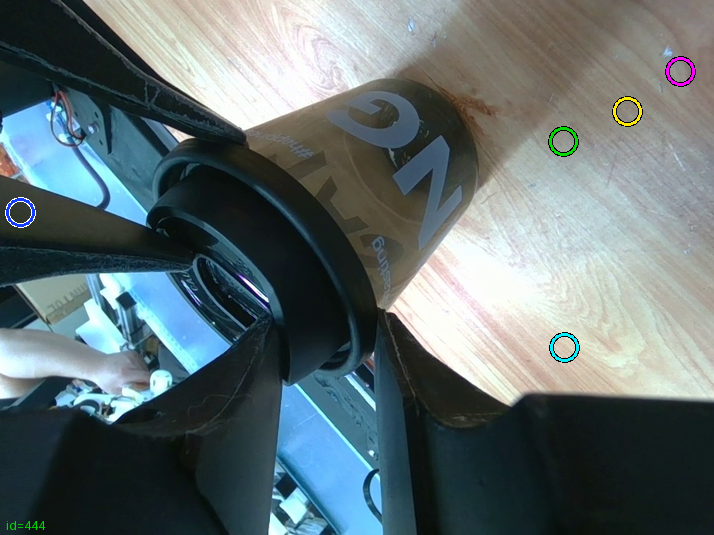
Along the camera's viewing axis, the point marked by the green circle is 0.164 m out.
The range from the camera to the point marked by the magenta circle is 0.132 m.
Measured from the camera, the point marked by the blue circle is 0.112 m away.
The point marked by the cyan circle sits 0.219 m from the camera.
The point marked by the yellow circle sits 0.146 m from the camera.
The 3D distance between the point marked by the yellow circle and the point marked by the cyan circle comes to 0.110 m.
